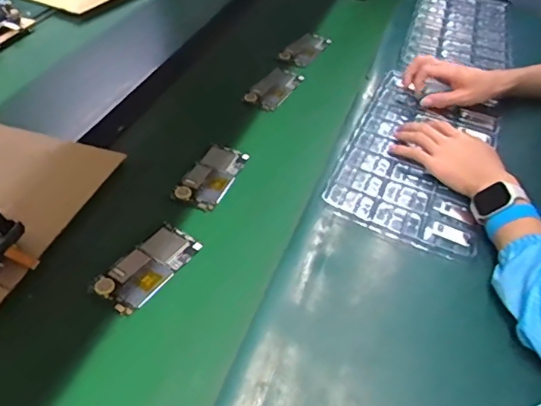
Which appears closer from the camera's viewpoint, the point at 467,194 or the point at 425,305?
the point at 425,305

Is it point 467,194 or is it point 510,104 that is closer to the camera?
point 467,194

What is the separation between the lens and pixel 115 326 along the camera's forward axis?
57.1cm

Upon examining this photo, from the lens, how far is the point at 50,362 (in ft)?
1.829

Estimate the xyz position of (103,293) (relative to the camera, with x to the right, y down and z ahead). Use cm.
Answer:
(-17.8, 9.6, 55.4)

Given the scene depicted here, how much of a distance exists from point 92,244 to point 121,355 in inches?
5.30

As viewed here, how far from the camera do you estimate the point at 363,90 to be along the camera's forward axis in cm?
89.3

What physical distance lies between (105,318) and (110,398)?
0.298 ft

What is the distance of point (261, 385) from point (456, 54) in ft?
2.573

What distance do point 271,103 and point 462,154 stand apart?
301 millimetres

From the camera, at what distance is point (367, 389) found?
49.9 centimetres

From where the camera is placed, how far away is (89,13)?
1045mm

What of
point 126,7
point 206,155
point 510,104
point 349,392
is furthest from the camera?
point 126,7

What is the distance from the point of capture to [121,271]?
22.66 inches

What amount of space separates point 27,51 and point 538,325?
897mm

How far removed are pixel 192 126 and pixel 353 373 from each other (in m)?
0.419

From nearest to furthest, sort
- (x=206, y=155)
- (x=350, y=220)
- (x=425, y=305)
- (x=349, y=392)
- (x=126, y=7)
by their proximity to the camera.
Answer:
(x=349, y=392) < (x=425, y=305) < (x=350, y=220) < (x=206, y=155) < (x=126, y=7)

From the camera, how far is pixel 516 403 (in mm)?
497

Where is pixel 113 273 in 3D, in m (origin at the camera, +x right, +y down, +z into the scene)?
(-0.173, 0.078, 0.573)

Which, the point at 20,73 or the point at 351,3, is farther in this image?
the point at 351,3

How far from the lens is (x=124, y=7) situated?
1120mm

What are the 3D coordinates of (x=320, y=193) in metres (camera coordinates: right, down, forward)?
(0.065, -0.012, 0.671)

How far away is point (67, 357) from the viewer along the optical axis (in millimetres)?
563
